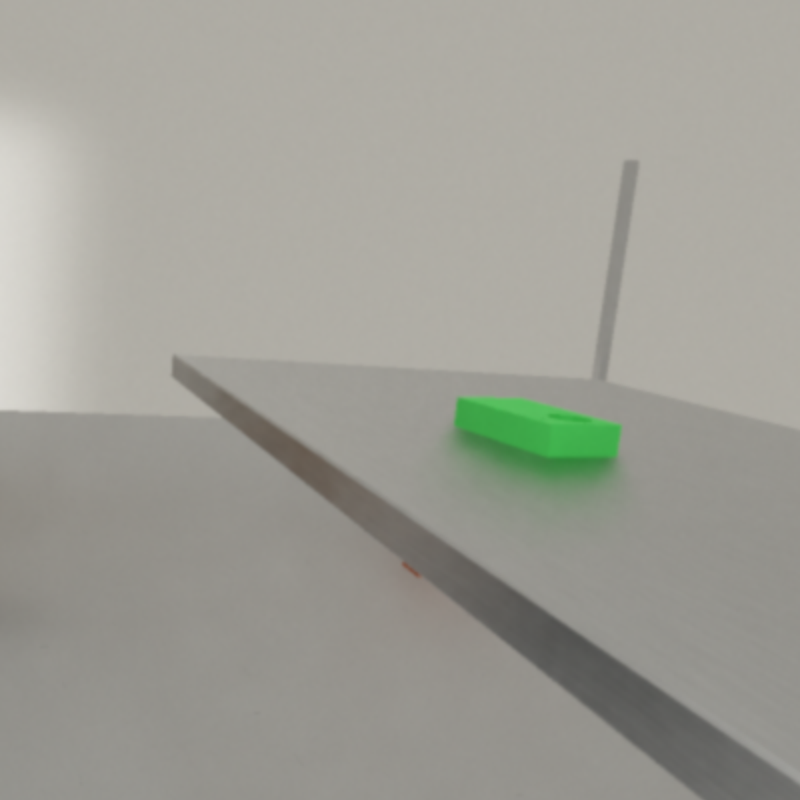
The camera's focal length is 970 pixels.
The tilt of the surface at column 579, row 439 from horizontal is 90 degrees.
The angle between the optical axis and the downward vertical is 82 degrees.
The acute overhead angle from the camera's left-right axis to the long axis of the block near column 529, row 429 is 59 degrees.
